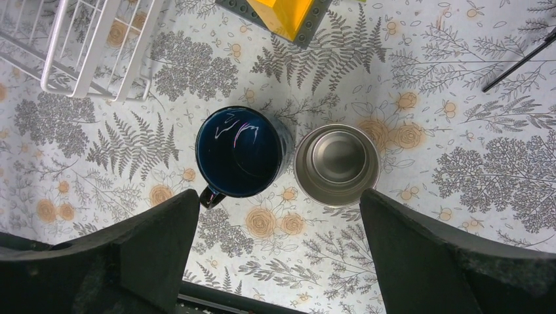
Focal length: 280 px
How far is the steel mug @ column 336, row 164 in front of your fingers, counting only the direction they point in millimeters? around 130 millimetres
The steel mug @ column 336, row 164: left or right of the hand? right
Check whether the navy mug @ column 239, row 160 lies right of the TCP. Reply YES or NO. NO
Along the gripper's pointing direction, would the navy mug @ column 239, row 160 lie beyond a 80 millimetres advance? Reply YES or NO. YES
